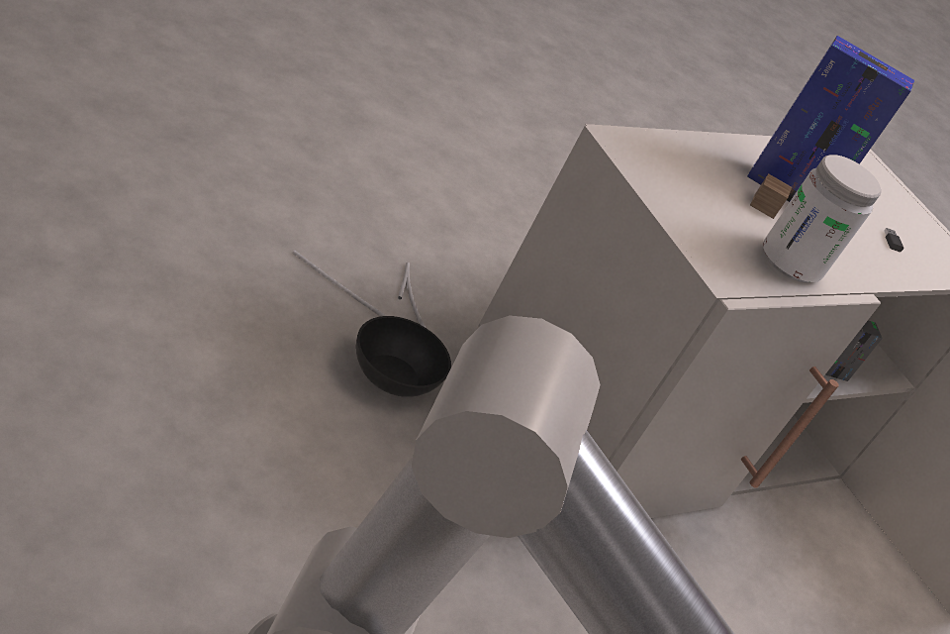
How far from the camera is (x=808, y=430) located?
169.1 cm

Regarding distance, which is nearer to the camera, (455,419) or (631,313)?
(455,419)

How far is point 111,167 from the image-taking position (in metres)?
1.548

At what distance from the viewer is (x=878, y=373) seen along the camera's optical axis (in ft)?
5.065

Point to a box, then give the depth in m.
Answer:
[833, 115], 1.344 m

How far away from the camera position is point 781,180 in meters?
1.400

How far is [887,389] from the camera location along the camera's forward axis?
1.525 meters

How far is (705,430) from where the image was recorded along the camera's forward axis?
1357 mm

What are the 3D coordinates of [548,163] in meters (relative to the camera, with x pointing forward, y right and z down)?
(1.962, 0.112, -0.233)

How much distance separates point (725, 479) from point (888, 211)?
36.3 centimetres

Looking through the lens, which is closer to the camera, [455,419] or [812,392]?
[455,419]

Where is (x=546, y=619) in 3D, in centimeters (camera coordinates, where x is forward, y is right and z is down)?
(129.1, 7.2, 30.4)

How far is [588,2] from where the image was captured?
247.5 cm

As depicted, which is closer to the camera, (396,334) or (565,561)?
(565,561)

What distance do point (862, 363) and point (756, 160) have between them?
0.889 ft

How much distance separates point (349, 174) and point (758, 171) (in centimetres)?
58.1

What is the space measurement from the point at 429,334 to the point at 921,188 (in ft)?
4.389

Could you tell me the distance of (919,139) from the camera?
2.619 metres
